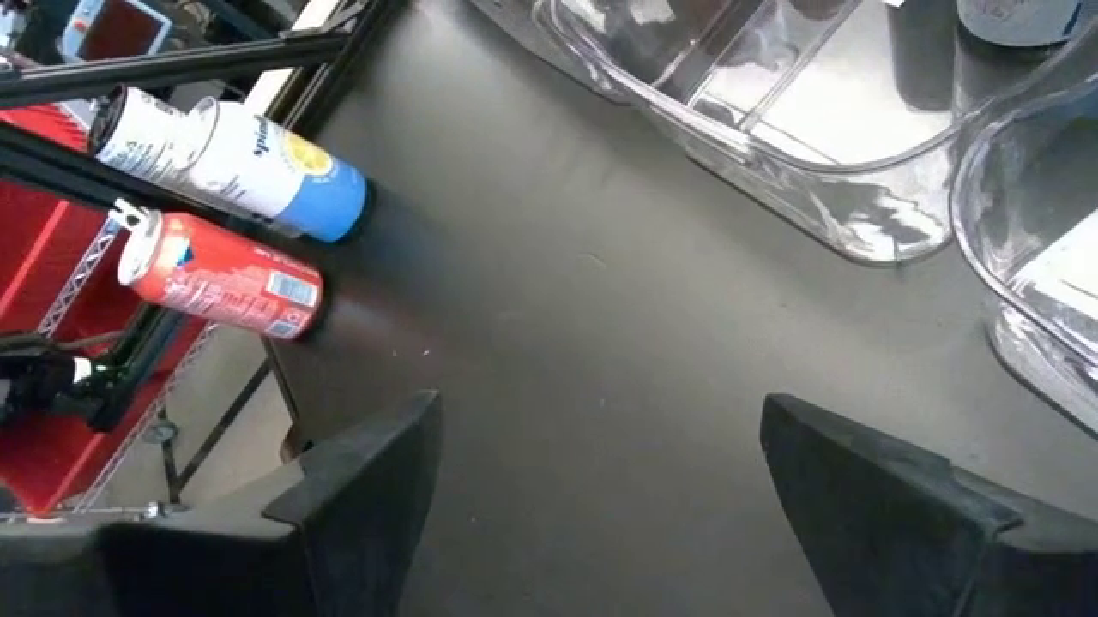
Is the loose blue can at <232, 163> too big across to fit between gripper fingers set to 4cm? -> yes
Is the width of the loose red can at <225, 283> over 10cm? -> no
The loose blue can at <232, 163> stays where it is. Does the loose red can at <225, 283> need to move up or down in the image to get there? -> up
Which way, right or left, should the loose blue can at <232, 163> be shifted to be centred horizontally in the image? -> right
